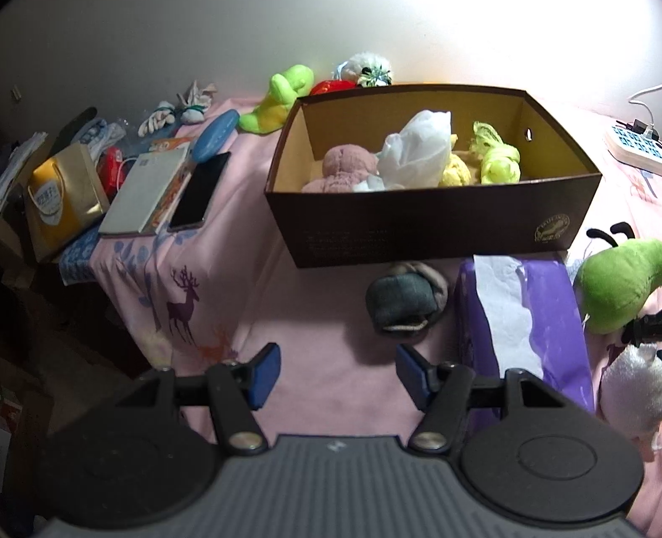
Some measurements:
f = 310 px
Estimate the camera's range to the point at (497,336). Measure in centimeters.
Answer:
about 18.0 centimeters
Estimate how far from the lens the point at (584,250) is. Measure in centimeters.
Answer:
about 28.0 centimeters
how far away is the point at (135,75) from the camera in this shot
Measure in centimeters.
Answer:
about 64.5 centimeters
